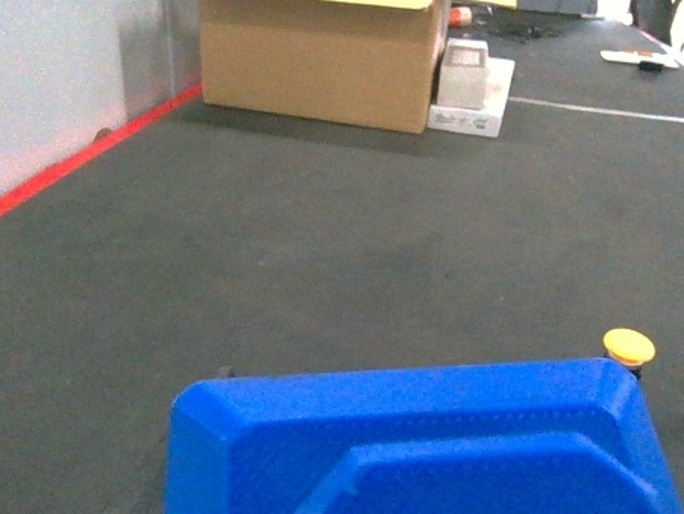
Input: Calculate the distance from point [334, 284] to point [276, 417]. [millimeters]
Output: 659 millimeters.
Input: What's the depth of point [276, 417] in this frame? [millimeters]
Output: 63 millimeters.
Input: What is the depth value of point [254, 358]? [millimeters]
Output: 594 millimeters.
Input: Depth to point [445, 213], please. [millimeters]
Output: 914 millimeters.
